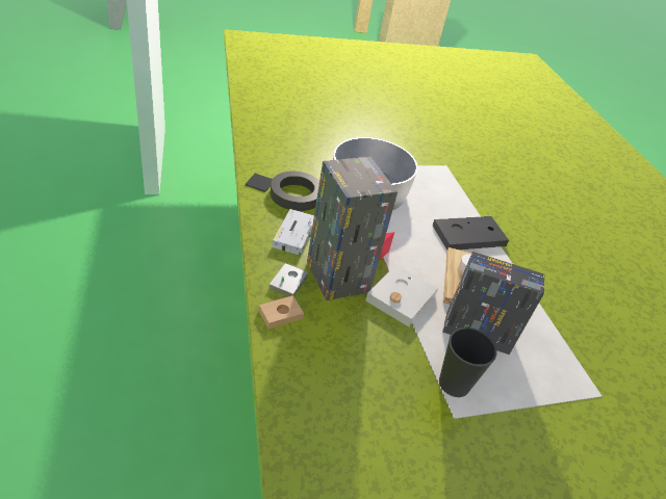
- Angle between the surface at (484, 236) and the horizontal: 1°
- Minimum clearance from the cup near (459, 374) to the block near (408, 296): 10.0 cm
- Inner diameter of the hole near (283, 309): 2.2 cm
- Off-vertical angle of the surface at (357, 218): 0°
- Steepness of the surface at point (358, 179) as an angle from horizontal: 0°
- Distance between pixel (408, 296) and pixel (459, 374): 20.4 cm
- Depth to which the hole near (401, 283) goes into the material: 0.3 cm
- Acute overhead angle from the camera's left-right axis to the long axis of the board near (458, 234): 15°
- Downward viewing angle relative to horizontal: 41°
